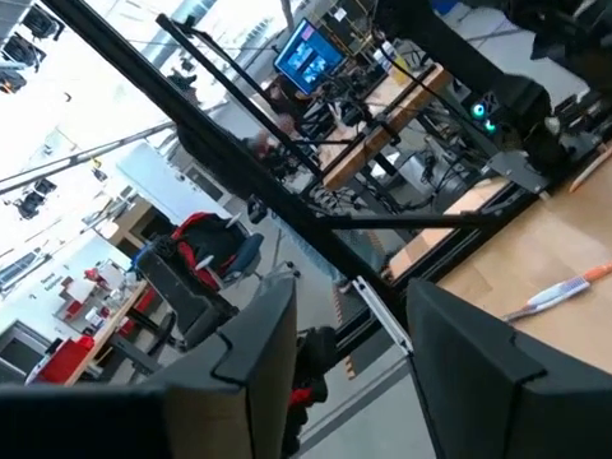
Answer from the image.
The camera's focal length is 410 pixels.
- what is the distance from camera to pixel (x=109, y=237) minus the distance to pixel (x=222, y=221)
- 1.65 m
- what is the distance from camera to pixel (x=397, y=440) minus the distance to pixel (x=610, y=425)
- 1.64 m
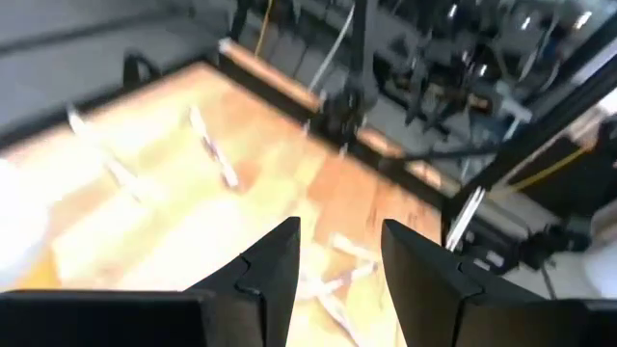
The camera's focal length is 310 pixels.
- what is the distance from camera to pixel (x=79, y=49) minus the distance to pixel (x=324, y=199)
- 1.26 m
- what is the distance from camera to pixel (x=493, y=204) minus the distance to pixel (x=230, y=110)
- 2.24 m
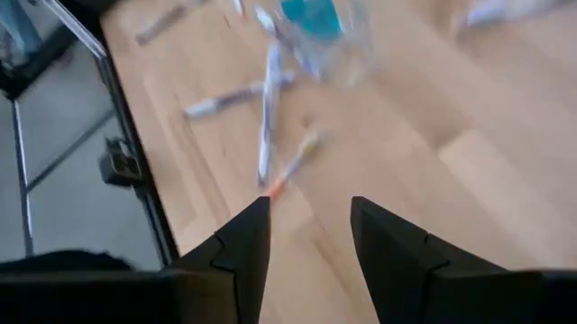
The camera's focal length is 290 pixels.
- what is the distance from camera to pixel (x=95, y=213) minus the distance to pixel (x=155, y=42)
- 1.24 m
